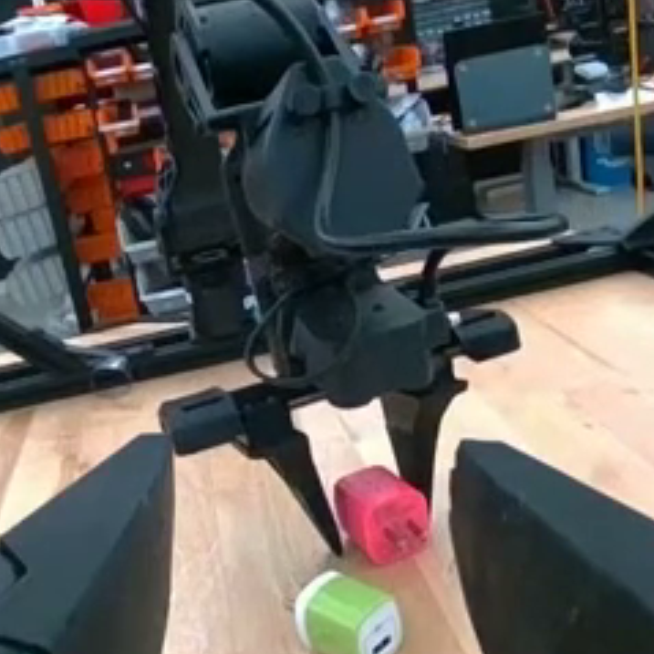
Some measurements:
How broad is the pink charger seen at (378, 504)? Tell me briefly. Somewhere near 4.1 centimetres.
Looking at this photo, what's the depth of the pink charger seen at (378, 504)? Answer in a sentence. I'd say 41.6 centimetres.
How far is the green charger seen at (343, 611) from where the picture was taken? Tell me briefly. About 36.0 centimetres from the camera.
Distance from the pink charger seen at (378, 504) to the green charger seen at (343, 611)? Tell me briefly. ~6.9 centimetres
